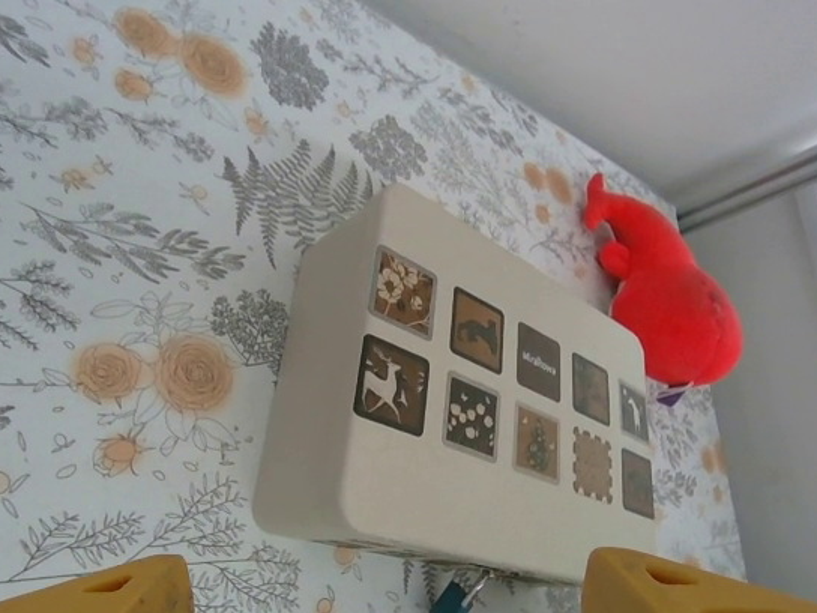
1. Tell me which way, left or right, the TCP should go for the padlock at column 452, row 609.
right
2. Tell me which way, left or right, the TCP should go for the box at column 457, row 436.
right
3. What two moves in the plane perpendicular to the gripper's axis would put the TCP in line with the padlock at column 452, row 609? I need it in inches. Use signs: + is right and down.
(1.6, 8.0)
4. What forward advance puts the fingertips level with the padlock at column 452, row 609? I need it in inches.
6.9
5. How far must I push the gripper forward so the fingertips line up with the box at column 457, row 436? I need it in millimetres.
173
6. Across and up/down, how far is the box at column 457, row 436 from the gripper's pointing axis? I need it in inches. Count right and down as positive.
(1.4, 3.3)
